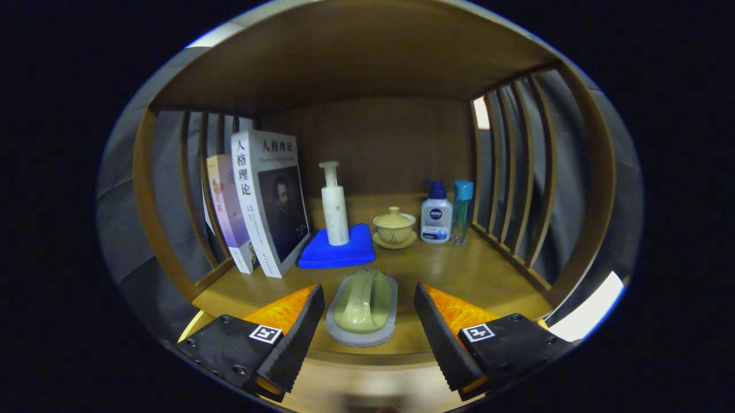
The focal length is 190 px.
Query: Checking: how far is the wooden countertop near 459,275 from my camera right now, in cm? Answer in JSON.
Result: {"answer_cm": 25.1}
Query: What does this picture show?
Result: It shows a gripper in front of a wooden shelf holding books, bottles, a lidded cup, a blue cloth and a scrubbing pad.
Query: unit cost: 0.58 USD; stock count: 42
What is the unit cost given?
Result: 0.58 USD
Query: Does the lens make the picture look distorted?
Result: Yes, it is a strong fisheye view with curved edges and a black border.
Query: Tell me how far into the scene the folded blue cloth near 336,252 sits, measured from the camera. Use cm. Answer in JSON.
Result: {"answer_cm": 30.9}
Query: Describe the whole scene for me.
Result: A gripper with two black and orange jaws reaches toward a wooden shelf with slatted sides. Two books stand on the left, with a white pump bottle on a folded blue cloth, a lidded cup on a saucer and two more bottles further right. A green-handled scrubbing pad lies at the front between the jaws.
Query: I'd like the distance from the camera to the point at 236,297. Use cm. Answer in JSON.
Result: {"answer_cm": 20.5}
